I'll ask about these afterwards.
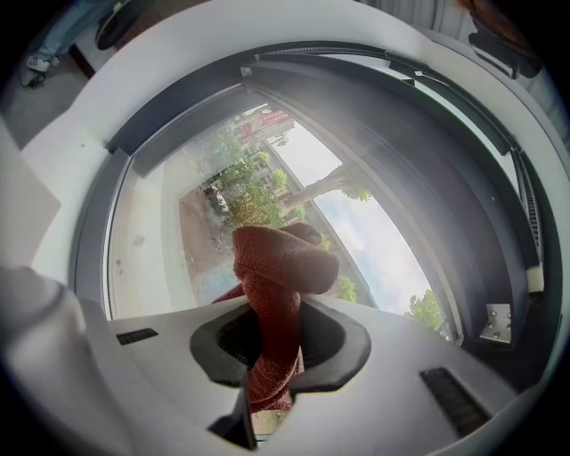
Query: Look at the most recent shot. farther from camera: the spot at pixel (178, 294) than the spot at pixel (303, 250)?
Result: yes
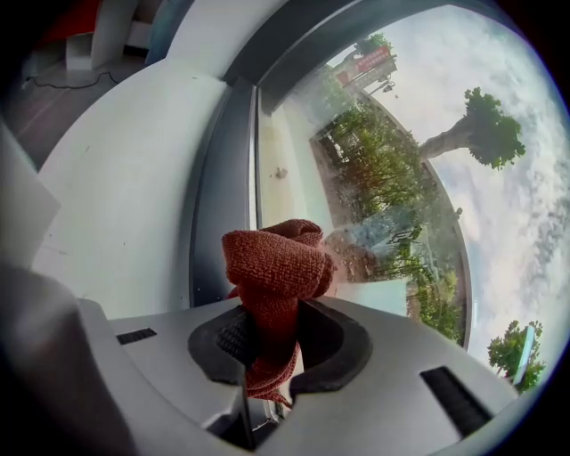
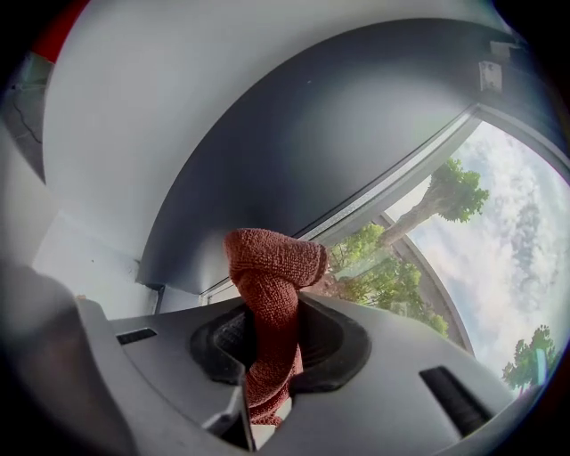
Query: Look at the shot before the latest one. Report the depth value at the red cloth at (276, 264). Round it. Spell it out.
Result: seven centimetres
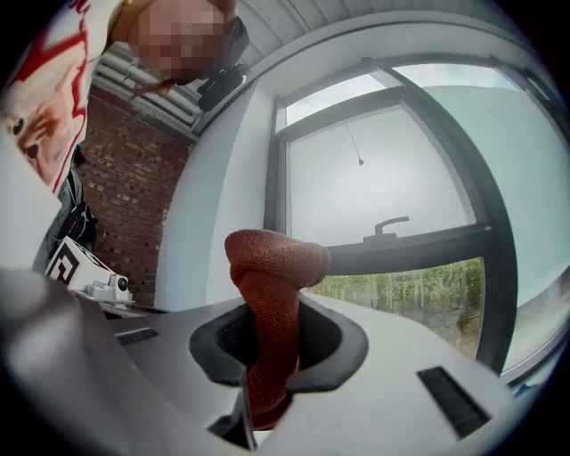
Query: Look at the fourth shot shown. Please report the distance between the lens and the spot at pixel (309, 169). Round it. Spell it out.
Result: seventy-two centimetres
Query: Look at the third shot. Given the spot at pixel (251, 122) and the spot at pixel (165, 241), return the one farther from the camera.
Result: the spot at pixel (165, 241)
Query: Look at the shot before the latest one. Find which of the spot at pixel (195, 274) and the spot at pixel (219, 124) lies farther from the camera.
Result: the spot at pixel (195, 274)
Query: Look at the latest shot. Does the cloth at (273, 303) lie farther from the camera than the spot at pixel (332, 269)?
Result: no
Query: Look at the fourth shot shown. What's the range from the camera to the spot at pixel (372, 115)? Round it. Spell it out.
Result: fifty-six centimetres
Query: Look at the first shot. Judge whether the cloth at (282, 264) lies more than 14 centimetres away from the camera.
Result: no
